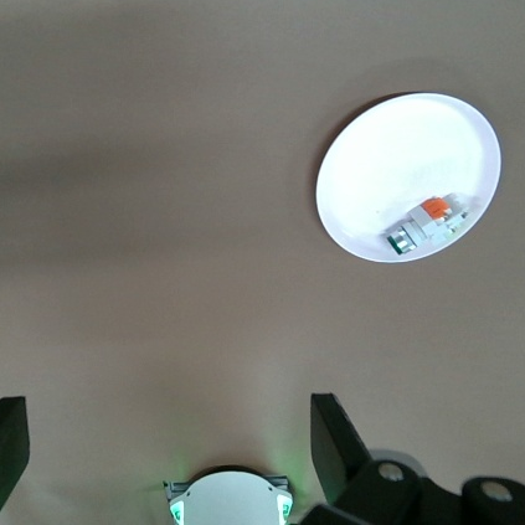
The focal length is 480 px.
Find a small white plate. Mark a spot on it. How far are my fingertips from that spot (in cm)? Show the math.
Where the fingertips would meet: pixel (169, 403), depth: about 16.4 cm
Small white plate: pixel (417, 147), depth: about 48.3 cm
Ahead = object depth - fingertip depth = 48.3 - 16.4 = 31.9 cm
Right of the fingertips: about 22.9 cm
Down from the fingertips: about -14.3 cm
Total distance = sqrt(ahead^2 + right^2 + down^2) = sqrt(31.9^2 + 22.9^2 + (-14.3)^2) = 41.8 cm
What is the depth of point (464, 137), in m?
0.48
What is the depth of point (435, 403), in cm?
65.8
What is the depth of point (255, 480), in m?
0.70
